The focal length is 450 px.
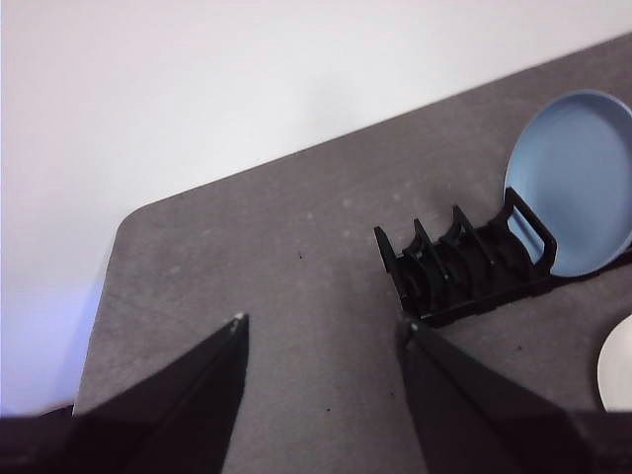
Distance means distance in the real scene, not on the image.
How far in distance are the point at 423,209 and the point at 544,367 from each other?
284 millimetres

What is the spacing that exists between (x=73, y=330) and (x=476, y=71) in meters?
1.06

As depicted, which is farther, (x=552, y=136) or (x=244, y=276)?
(x=244, y=276)

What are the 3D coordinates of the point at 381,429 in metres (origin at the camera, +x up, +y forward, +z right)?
(-0.198, 0.465, 0.060)

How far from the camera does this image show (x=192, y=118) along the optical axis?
0.79m

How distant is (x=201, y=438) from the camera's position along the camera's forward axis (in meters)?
0.09

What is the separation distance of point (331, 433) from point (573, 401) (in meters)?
0.24

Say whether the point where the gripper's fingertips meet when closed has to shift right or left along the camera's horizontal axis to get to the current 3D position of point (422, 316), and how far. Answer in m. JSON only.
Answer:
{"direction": "right", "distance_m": 0.115}

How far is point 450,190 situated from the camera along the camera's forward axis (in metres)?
0.69

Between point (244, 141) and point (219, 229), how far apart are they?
0.602 feet

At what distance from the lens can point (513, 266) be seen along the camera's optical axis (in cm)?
54.2

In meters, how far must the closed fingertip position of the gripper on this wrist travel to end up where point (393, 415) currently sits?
0.38

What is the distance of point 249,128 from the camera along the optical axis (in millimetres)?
828

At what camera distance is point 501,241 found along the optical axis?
566mm

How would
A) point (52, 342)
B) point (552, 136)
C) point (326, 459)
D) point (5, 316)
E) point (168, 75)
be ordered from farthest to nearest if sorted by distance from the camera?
point (52, 342)
point (5, 316)
point (168, 75)
point (552, 136)
point (326, 459)

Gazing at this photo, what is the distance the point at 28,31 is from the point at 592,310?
84.0 centimetres

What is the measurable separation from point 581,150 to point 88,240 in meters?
0.88

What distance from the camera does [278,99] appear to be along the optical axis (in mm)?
800

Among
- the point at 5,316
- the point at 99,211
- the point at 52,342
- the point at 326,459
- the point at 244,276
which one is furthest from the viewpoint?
the point at 52,342

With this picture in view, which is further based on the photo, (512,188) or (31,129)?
(31,129)

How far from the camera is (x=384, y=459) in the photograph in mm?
444

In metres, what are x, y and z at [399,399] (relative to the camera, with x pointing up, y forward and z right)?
(-0.174, 0.482, 0.082)

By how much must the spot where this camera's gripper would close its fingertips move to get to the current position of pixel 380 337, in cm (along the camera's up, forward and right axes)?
(-9.4, 41.0, 6.9)

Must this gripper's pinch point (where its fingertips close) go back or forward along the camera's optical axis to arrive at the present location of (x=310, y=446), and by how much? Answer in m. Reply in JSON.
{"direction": "forward", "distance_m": 0.340}

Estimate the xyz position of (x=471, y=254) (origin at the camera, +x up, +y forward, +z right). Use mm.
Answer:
(-21, 563, 186)

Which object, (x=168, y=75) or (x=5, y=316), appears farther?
(x=5, y=316)

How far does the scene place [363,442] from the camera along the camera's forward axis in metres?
0.46
